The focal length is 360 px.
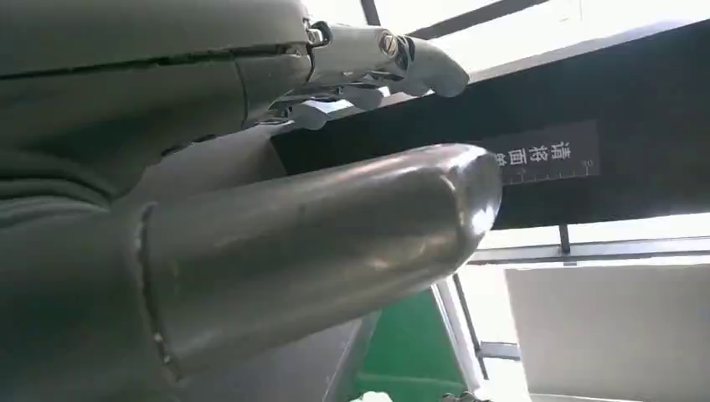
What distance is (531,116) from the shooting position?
0.234m

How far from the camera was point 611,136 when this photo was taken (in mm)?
224

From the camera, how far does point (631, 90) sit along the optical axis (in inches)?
8.17

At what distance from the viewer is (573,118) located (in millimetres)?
226

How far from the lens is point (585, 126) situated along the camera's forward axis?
0.741ft

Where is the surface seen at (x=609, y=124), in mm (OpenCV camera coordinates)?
(153, -49, 220)

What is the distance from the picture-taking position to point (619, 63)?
203 mm

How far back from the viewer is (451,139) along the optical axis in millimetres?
260

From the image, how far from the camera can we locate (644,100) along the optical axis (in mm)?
208

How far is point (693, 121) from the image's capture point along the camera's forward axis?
20.6cm
